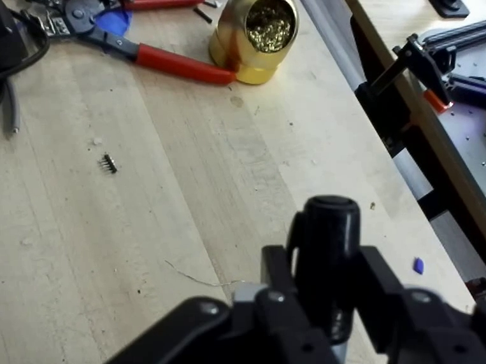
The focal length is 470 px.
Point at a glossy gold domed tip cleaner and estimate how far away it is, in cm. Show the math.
Pixel: (258, 24)
Edge pixels: (218, 21), (288, 49)
Size in the image = √((288 − 218)² + (49 − 21)²) = 75 px
True size ≈ 6.5 cm
Distance = focal length × true size / size in the image = 470 × 6.5 / 75 = 40.7 cm
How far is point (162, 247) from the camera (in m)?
0.324
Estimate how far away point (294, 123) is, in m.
0.430
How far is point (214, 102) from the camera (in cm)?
40.2
